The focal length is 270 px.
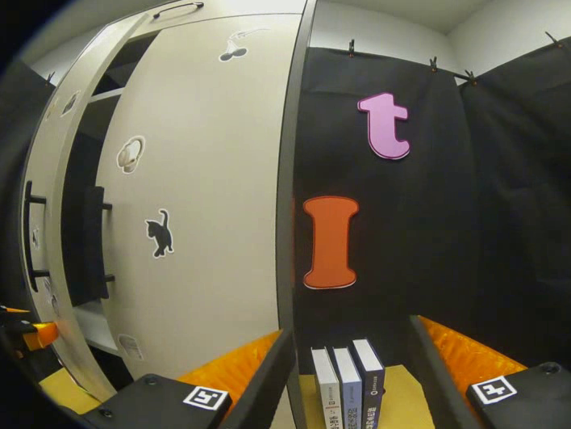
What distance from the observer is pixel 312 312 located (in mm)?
714

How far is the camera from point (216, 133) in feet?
0.91

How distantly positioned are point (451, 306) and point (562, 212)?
0.54 m

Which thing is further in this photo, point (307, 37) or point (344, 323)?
point (344, 323)

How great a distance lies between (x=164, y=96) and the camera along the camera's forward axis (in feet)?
0.93

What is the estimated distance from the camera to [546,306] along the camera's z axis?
16.56 inches

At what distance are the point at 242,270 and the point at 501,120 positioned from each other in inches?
39.76

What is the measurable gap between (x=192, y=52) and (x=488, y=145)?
3.231 feet

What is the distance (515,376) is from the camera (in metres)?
0.04

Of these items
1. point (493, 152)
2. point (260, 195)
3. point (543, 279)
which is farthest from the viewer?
point (493, 152)

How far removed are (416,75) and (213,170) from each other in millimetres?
959

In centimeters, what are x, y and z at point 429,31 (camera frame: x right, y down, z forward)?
(93.6, -156.0, 119.9)

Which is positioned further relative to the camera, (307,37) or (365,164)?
(365,164)

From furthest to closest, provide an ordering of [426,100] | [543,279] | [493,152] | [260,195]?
[426,100] > [493,152] > [543,279] > [260,195]

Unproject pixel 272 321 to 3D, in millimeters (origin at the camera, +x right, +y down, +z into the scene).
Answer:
(-19, 135, 265)

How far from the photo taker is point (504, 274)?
606 mm

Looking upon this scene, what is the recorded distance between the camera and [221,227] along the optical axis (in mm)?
272

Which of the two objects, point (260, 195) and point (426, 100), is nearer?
point (260, 195)

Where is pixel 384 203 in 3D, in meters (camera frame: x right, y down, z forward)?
(0.302, -0.040, 0.744)

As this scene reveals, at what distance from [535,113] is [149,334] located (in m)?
1.16

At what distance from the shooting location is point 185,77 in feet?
0.93

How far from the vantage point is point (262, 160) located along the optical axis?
0.898 feet

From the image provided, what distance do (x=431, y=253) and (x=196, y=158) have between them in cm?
76.4
